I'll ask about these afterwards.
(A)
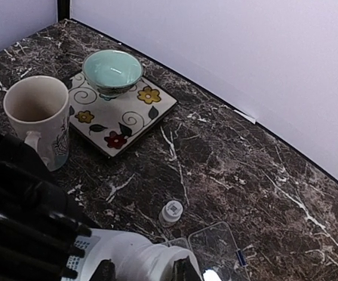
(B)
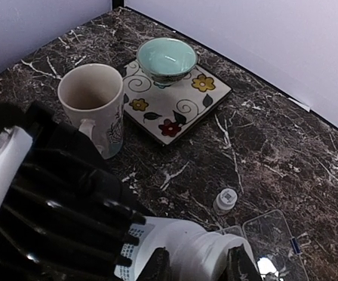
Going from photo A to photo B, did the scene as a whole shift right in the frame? yes
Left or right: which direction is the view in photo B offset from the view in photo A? left
